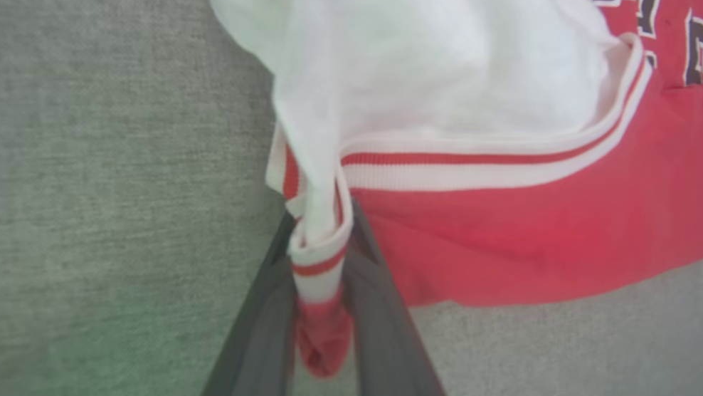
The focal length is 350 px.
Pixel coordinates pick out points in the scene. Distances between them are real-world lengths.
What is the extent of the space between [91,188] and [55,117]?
0.019 meters

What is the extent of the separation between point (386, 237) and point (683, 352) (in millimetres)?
204

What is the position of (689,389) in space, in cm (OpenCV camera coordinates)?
(19.9, 11.3, 20.3)

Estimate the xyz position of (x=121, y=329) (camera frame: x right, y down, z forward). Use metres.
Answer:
(-0.059, 0.034, 0.088)

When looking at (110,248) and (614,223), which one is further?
(614,223)

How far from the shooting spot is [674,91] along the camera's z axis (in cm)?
15.7

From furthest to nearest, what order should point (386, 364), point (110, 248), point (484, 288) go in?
point (484, 288)
point (110, 248)
point (386, 364)

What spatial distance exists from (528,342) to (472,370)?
0.028 m

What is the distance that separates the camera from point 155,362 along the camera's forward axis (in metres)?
0.091

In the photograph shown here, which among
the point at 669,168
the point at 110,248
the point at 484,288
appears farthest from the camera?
the point at 669,168

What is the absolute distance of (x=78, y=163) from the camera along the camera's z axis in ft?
0.271

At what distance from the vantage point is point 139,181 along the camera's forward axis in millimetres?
87

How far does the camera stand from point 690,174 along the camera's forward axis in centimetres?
16.7

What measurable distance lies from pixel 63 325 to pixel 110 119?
0.052 meters

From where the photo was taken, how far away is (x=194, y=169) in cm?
9.2

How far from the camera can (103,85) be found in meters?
0.084

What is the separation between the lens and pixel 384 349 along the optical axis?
2.51 inches

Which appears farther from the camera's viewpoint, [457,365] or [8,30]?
[457,365]

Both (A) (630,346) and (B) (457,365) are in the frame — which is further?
(A) (630,346)

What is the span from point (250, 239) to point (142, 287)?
29 mm

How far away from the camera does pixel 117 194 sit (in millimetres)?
86

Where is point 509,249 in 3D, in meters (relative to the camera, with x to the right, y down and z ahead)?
(0.057, 0.019, 0.129)

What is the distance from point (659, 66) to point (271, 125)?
0.175m
